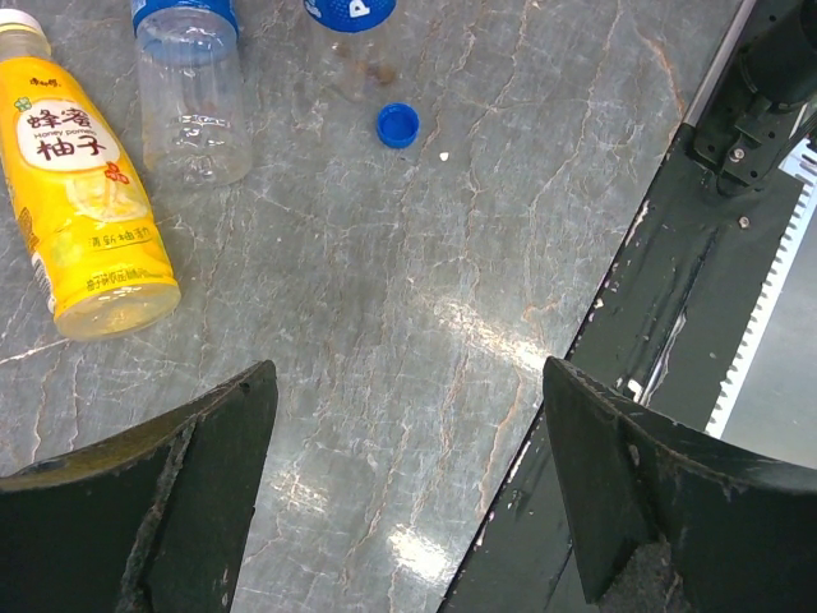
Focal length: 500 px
(1) Suppose you tipped the photo onto its side so its top edge faced right. Which of the yellow-orange juice bottle at column 104, row 271 or the cap at column 398, row 120 would sit nearer the right edge?
Solution: the cap
(2) If a line-scan sensor read this frame column by column starting from the left edge, which would it capture first, the cap at column 398, row 120 or the yellow-orange juice bottle at column 104, row 271?
Solution: the yellow-orange juice bottle
(3) To find the yellow-orange juice bottle at column 104, row 271 in the image after spotting the cap at column 398, row 120, should I look left or right?
Solution: left
(4) If y increases upward from the bottom of the image, is the y of the cap at column 398, row 120 minus the y of the yellow-orange juice bottle at column 104, row 271 negative or positive?
Solution: positive
